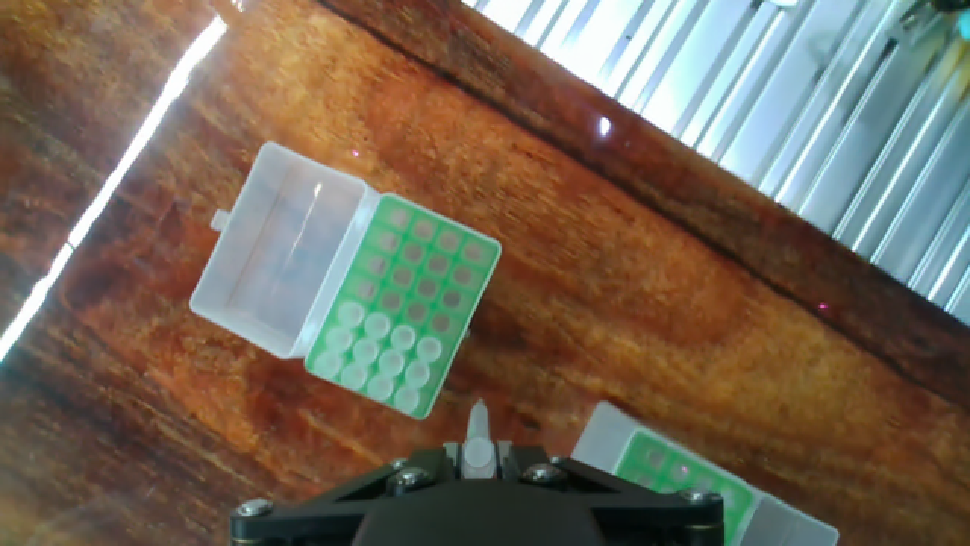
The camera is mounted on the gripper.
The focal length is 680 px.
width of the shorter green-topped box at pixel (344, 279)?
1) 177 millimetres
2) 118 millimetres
2

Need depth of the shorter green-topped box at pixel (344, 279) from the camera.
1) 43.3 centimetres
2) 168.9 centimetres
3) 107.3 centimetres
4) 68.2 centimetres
1

